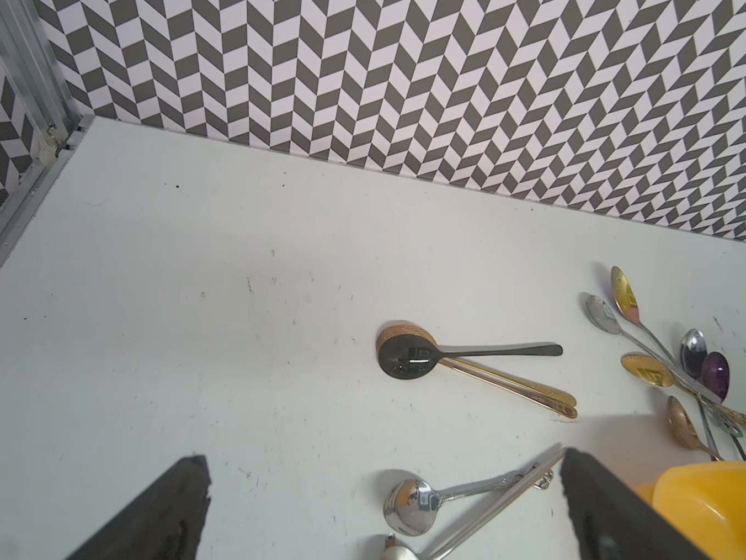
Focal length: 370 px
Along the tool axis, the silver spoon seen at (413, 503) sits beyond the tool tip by 0.108 m.
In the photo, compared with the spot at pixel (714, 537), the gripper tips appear higher.
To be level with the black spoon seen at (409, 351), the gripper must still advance 0.212 m.
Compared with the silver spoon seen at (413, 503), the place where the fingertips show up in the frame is higher.
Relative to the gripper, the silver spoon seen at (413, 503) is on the right.
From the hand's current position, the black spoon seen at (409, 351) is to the right.
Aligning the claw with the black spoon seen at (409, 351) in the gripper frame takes 0.046 m to the right and 0.154 m down.
